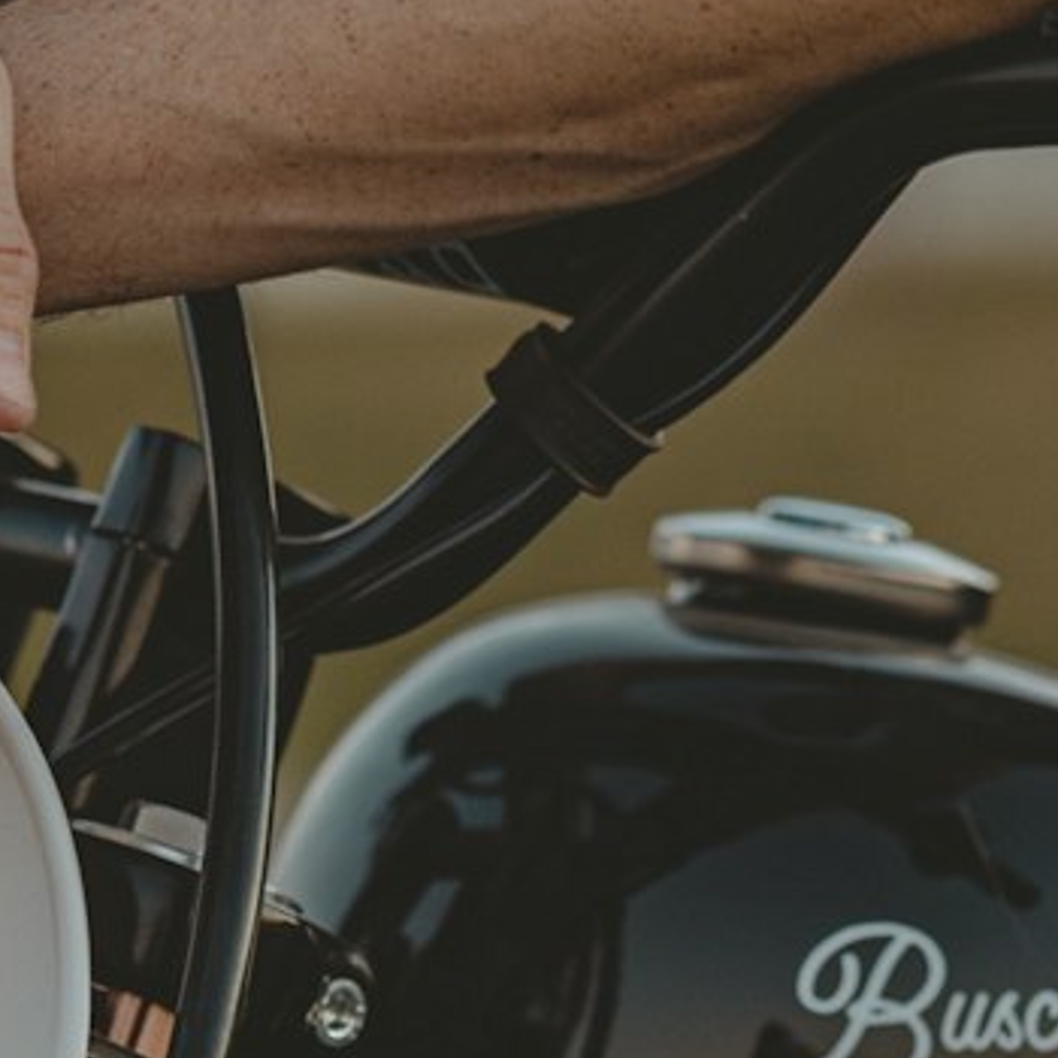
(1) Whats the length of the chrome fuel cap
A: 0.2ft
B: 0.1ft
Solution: A
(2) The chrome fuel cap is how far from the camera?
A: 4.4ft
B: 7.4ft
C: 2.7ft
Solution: A
